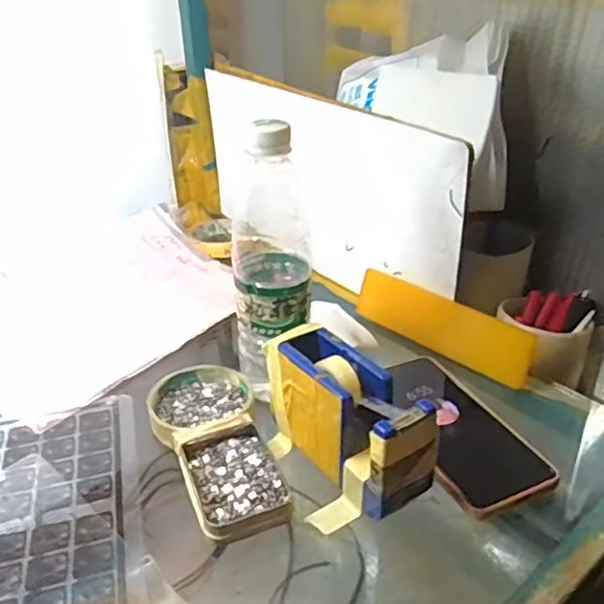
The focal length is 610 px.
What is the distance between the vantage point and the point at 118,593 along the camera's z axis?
36.2 centimetres

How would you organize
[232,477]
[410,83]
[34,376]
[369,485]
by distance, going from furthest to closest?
1. [410,83]
2. [34,376]
3. [232,477]
4. [369,485]

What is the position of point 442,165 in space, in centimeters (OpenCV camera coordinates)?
(12.0, -11.6, 51.8)

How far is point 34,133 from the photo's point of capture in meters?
0.773

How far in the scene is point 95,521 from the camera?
0.410 meters

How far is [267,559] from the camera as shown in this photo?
1.902 ft

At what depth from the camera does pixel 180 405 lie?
501 millimetres

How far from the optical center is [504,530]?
23.68 inches

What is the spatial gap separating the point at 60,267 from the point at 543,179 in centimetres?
54.5

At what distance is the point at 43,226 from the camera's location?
79.7cm

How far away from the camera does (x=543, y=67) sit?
0.570m

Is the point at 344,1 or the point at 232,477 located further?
the point at 344,1

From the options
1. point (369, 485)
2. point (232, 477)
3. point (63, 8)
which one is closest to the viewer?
point (369, 485)

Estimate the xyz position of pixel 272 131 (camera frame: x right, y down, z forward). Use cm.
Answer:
(-2.0, -11.8, 41.8)

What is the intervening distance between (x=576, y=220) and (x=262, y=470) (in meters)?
0.386

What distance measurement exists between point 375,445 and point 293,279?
0.186 metres

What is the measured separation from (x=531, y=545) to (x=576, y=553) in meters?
0.226

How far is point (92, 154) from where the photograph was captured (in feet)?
2.593

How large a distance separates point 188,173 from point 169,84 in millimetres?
127

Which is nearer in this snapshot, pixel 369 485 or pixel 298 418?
pixel 369 485

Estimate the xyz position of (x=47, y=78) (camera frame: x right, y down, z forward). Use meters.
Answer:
(-0.319, -0.281, 0.760)

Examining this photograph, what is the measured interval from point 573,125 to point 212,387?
0.403 metres

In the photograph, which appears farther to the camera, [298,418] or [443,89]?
[443,89]
